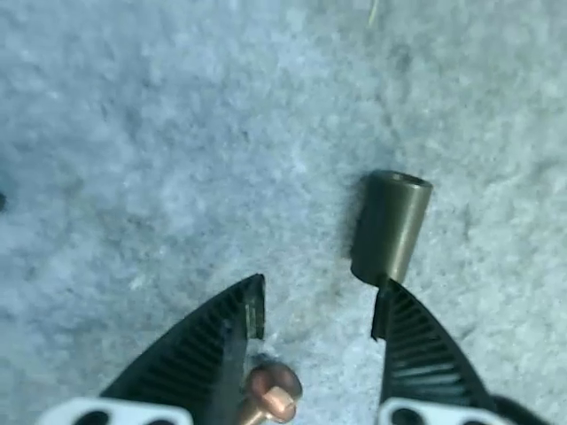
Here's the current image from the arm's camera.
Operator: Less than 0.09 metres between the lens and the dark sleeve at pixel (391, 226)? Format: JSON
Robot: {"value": false}
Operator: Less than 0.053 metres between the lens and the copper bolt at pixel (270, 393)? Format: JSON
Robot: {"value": false}
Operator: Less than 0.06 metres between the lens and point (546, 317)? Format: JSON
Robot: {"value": false}
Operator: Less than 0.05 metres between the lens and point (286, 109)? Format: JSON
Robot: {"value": false}
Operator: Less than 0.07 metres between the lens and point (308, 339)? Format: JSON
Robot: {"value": false}
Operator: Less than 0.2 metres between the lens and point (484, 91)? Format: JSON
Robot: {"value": true}
